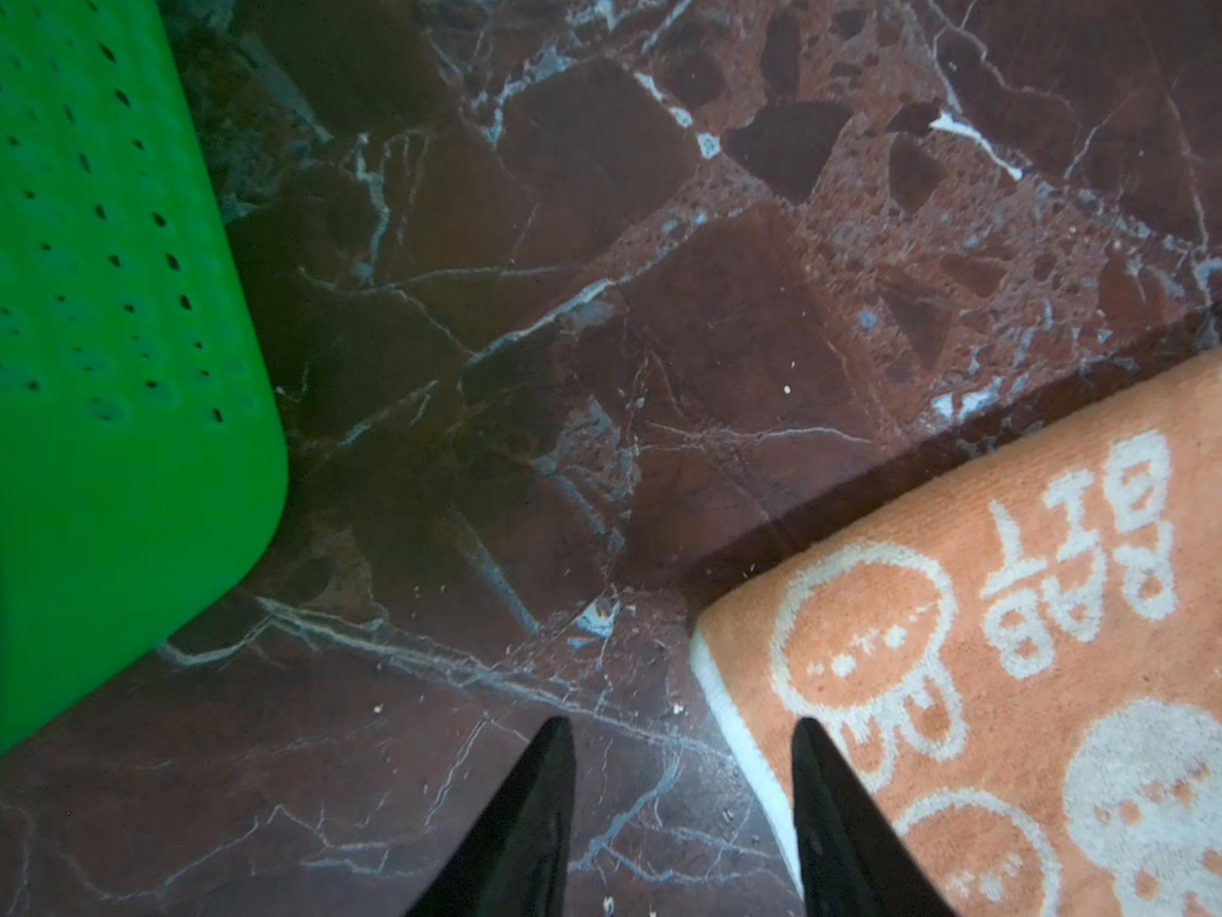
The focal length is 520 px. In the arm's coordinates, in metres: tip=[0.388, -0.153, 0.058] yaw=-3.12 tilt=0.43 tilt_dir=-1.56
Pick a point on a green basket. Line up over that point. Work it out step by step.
Green basket: pixel (120, 425)
Where the gripper would land: (679, 644)
Error right in the picture ≈ -0.089 m
Error up in the picture ≈ 0.056 m
Picture right, in the arm's axes = (cos(yaw), sin(yaw)) = (cos(-3.12), sin(-3.12)) = (-1.000, -0.022)
Picture up, in the arm's axes = (-sin(yaw), cos(yaw)) = (0.022, -1.000)
Move = error right * picture right + error up * picture up = -0.089 * (-1.000, -0.022) + 0.056 * (0.022, -1.000) = (0.090, -0.054) m
Goal = tip + move = (0.388, -0.153) + (0.090, -0.054) = (0.478, -0.207) m
Distance to move = sqrt(0.090^2 + (-0.054)^2) = 0.105 m
Lined up before moving (within 0.02 m)? 0.105 >= 0.02, so no
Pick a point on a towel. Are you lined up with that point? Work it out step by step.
Towel: pixel (1097, 654)
Where the gripper would land: (679, 644)
Error right in the picture ≈ 0.113 m
Error up in the picture ≈ -0.001 m
Picture right, in the arm's axes = (cos(yaw), sin(yaw)) = (cos(-3.12), sin(-3.12)) = (-1.000, -0.022)
Picture up, in the arm's axes = (-sin(yaw), cos(yaw)) = (0.022, -1.000)
Move = error right * picture right + error up * picture up = 0.113 * (-1.000, -0.022) + (-0.001) * (0.022, -1.000) = (-0.113, -0.001) m
Goal = tip + move = (0.388, -0.153) + (-0.113, -0.001) = (0.275, -0.154) m
Distance to move = sqrt((-0.113)^2 + (-0.001)^2) = 0.113 m
Lined up (within 0.02 m)? 0.113 >= 0.02, so no
